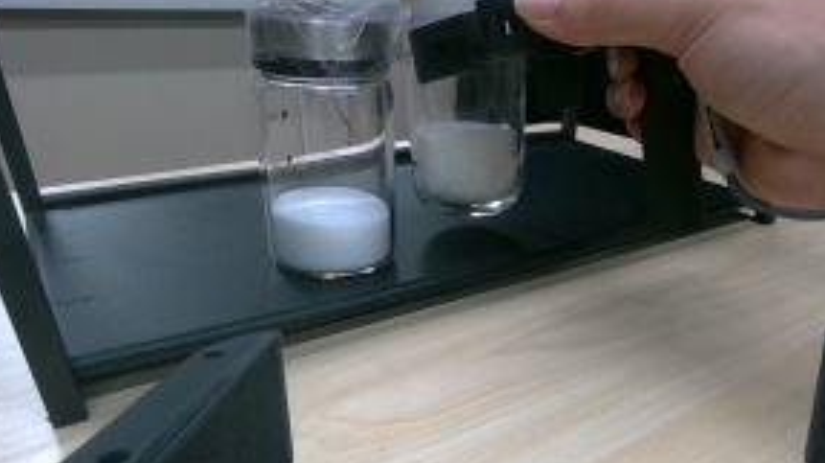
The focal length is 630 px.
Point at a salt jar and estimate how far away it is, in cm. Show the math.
Pixel: (320, 44)
Opposite edges: (324, 4), (324, 277)
Apparent span = 277 - 4 = 273 px
Physical span: about 11.0 cm
Depth = focal length * physical span / apparent span = 630 * 11.0 / 273 = 25.4 cm
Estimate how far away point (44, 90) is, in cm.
130.8
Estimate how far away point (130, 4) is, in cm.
131.6
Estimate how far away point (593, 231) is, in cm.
34.7
